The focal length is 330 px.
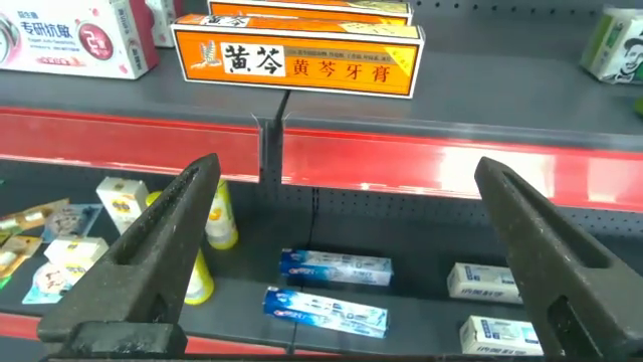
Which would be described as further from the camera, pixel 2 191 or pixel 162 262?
pixel 2 191

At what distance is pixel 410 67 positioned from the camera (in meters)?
0.24

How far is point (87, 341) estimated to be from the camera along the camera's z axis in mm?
61

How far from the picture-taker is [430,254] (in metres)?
0.65

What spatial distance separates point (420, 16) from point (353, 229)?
1.332ft

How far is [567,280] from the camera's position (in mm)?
76

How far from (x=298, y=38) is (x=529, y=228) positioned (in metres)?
0.21

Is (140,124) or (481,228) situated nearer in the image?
(140,124)

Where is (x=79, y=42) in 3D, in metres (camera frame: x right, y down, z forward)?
(-0.196, -0.115, 0.262)

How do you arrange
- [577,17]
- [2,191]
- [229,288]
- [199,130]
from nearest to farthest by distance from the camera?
[199,130] → [577,17] → [229,288] → [2,191]

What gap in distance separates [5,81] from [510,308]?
0.73 metres

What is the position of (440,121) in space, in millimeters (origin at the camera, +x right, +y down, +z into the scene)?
(85, -46, 235)

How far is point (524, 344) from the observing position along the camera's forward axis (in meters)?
0.48

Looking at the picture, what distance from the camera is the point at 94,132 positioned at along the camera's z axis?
243mm

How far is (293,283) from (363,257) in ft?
0.44

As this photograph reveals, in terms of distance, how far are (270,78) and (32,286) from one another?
625mm

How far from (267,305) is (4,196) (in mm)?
692

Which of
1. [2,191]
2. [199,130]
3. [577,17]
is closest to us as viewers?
[199,130]

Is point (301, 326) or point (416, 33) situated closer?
point (416, 33)

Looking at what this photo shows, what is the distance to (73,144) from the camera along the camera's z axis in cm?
24.9

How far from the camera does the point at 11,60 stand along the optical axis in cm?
27.4

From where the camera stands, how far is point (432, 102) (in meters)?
0.26

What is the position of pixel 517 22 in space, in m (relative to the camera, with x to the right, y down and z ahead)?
(0.267, -0.220, 0.441)
